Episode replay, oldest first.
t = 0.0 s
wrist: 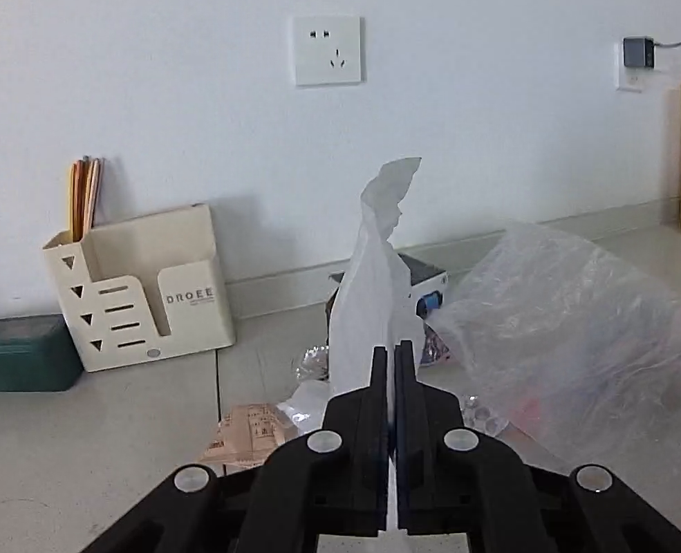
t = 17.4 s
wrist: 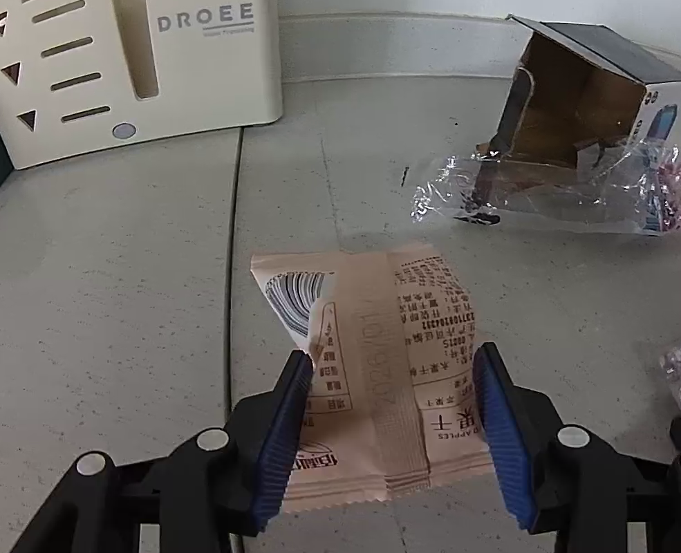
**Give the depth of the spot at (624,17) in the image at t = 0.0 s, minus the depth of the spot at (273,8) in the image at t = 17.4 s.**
35.9 centimetres

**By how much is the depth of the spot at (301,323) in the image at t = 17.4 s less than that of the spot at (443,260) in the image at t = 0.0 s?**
52.3 centimetres

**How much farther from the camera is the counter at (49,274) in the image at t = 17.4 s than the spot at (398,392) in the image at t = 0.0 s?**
8.3 centimetres

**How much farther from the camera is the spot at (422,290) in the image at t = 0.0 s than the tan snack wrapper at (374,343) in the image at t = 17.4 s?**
34.9 centimetres

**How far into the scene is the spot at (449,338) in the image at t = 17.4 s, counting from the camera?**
approx. 11.0 centimetres

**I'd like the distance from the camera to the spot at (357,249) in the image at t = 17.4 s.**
approx. 19.4 centimetres

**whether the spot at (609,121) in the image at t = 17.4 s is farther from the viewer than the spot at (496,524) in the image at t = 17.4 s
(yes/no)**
yes

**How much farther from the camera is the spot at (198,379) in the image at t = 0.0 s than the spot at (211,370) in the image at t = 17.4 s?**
30.4 centimetres

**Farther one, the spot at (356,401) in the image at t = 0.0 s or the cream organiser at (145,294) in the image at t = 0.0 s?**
the cream organiser at (145,294) in the image at t = 0.0 s

